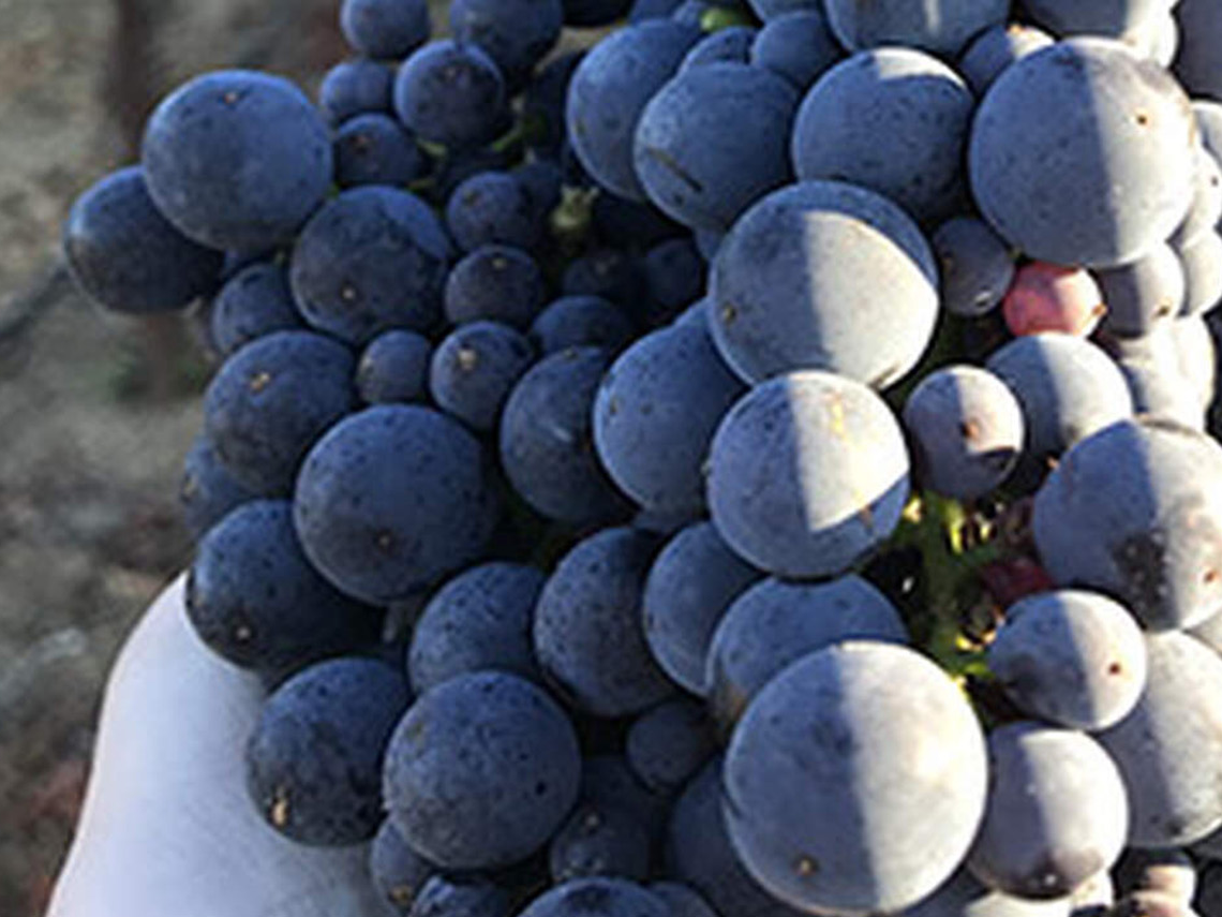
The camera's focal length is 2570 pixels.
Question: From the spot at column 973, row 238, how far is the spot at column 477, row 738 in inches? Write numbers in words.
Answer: two inches

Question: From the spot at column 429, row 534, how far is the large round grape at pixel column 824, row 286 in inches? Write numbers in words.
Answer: two inches

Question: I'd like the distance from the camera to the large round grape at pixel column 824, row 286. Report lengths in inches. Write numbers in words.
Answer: seven inches

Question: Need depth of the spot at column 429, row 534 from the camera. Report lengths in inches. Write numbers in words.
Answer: eight inches

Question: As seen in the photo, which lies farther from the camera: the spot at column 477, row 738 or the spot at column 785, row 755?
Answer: the spot at column 477, row 738

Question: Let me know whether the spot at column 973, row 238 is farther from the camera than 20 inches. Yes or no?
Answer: no

